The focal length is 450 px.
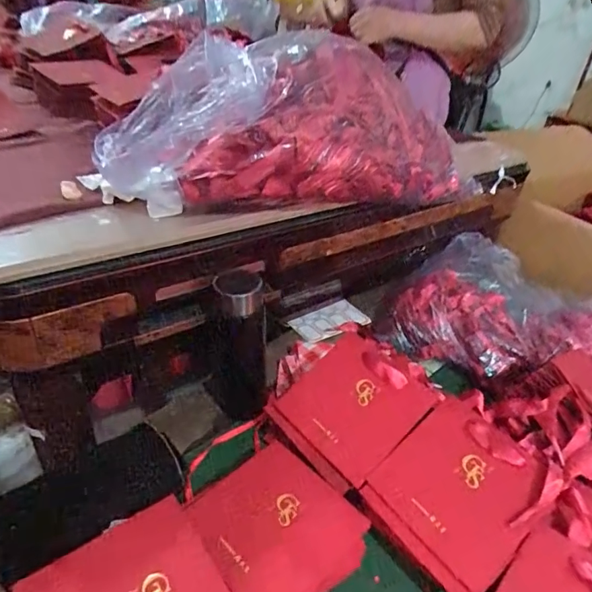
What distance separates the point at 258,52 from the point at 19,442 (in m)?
1.080

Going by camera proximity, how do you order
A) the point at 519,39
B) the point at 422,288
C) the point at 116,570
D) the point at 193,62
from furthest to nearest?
the point at 519,39, the point at 422,288, the point at 193,62, the point at 116,570

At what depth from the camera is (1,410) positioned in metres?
1.165

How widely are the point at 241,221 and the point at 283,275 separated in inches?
4.01

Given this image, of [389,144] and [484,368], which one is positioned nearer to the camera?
[389,144]

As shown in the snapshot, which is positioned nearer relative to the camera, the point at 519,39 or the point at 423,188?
the point at 423,188

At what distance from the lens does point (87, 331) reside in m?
0.486

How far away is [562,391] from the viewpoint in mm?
515

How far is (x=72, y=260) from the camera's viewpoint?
0.446m

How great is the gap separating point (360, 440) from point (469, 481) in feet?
0.392

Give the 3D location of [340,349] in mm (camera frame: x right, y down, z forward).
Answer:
(55, 67, 568)

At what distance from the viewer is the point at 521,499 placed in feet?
1.437

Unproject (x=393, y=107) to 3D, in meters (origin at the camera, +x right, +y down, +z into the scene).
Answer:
(0.123, -0.236, 0.569)

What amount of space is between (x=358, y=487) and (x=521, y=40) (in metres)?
2.290

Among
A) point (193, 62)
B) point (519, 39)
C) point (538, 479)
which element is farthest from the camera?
point (519, 39)

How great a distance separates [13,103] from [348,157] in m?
0.756

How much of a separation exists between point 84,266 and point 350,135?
0.316m

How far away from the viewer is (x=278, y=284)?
600mm

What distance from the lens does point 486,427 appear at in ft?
1.578

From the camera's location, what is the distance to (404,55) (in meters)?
0.964

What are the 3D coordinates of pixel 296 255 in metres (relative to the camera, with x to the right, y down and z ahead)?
(0.000, -0.052, 0.595)

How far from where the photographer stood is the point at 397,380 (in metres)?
0.535

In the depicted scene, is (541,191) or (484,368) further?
(541,191)
